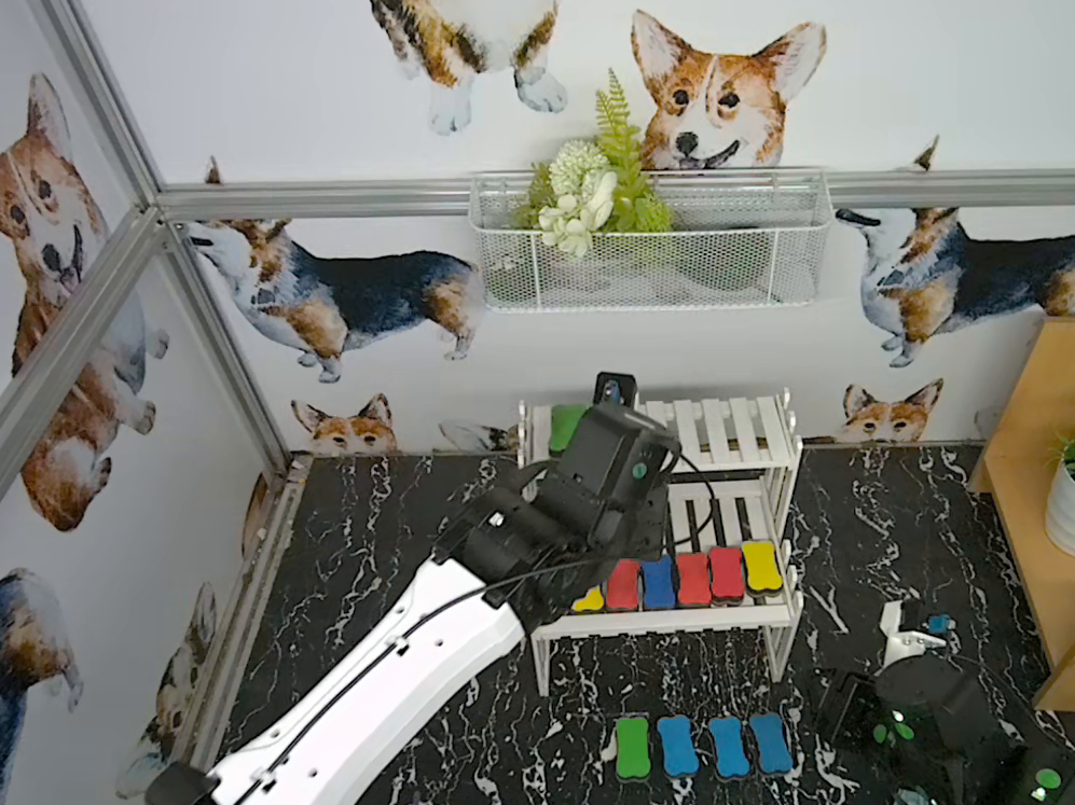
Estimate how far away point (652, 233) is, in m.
0.86
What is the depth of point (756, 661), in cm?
101.0
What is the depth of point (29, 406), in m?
0.70
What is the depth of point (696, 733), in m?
0.95
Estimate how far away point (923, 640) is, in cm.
69.8
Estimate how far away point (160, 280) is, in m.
0.99
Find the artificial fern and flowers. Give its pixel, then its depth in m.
(582, 193), 0.807 m
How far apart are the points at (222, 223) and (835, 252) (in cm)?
75.1
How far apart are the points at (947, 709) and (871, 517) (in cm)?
62.0
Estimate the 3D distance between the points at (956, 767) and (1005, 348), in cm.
78.8
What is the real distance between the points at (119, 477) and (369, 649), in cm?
57.3
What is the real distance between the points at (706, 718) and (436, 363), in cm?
61.9
